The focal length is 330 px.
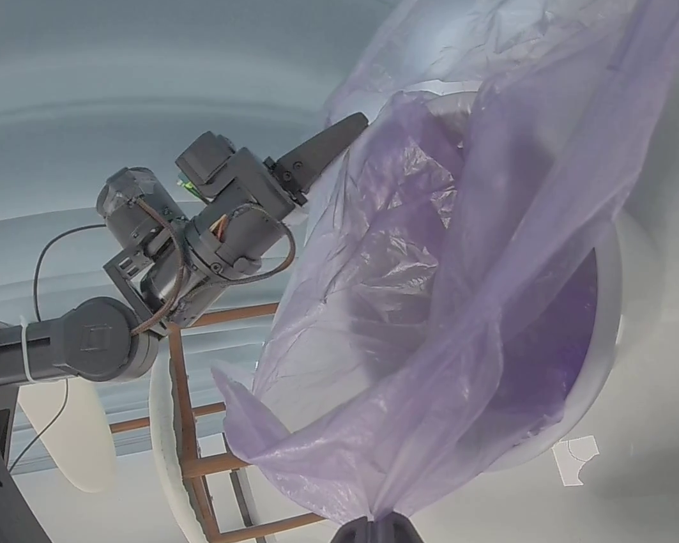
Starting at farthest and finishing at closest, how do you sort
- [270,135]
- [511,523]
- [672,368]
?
[270,135] > [511,523] > [672,368]

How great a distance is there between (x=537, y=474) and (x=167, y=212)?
515 mm

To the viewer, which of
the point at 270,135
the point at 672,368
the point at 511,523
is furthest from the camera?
the point at 270,135

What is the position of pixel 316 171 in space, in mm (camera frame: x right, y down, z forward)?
(-18, -75, 251)

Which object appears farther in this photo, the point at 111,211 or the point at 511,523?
the point at 511,523

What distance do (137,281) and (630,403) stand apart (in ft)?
1.61

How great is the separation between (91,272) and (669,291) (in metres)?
0.85

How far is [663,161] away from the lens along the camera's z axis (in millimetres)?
227

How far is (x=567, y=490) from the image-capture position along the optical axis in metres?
0.29

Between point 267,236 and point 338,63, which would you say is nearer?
point 267,236

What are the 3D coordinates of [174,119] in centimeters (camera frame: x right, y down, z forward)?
(-24.6, -23.4, 47.1)

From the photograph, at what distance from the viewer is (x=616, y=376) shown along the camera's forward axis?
10.31 inches

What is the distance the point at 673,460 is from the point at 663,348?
0.386 ft

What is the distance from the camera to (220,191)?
0.26 meters

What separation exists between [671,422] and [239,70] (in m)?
0.64

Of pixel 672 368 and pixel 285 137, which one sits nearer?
pixel 672 368

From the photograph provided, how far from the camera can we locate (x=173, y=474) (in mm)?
399

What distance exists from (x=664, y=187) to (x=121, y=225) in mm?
483

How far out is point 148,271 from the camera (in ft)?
0.89

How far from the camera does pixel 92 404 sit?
65.6 centimetres

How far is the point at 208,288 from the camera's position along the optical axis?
0.894 ft

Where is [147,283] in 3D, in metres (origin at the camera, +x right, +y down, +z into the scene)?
(-0.164, 0.004, 0.268)

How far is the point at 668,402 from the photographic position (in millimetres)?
207
